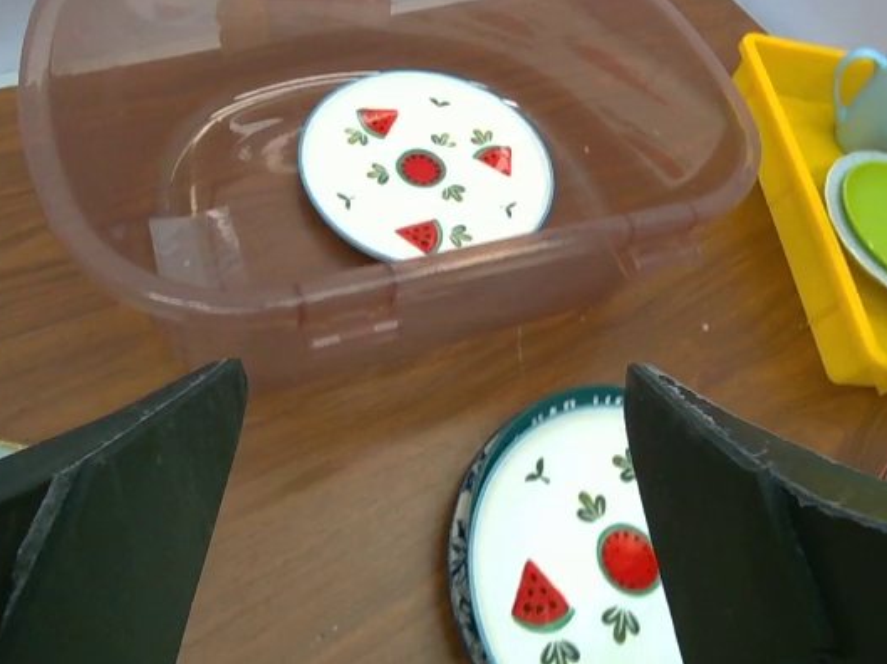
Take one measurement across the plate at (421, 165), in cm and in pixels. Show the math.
Physical size ≈ 20.6 cm
Edge pixels: (304, 184), (539, 136)
Size in the image = √((539 − 304)² + (184 − 136)²) = 240 px
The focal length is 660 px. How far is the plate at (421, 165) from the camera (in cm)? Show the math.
Depth = focal length × physical size / size in the image = 660 × 20.6 / 240 = 56.7 cm
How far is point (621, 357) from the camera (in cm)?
49.0
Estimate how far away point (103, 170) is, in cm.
38.1
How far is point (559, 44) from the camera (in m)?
0.560
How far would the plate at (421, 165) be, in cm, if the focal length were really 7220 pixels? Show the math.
Depth = focal length × physical size / size in the image = 7220 × 20.6 / 240 = 619.7 cm
